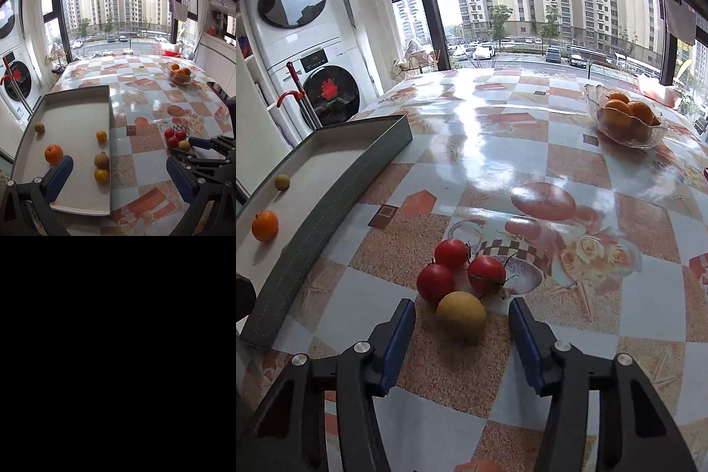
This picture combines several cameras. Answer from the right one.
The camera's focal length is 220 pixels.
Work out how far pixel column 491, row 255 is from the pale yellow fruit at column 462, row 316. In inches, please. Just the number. 2.1
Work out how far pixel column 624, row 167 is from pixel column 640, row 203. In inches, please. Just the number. 2.1
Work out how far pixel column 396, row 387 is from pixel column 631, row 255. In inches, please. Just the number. 7.1
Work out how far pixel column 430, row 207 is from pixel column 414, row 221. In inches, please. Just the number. 0.7
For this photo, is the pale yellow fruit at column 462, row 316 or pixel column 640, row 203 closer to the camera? pale yellow fruit at column 462, row 316
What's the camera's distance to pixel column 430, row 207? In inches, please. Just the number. 7.1
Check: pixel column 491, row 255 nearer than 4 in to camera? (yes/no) No
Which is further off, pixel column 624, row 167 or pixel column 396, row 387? pixel column 624, row 167
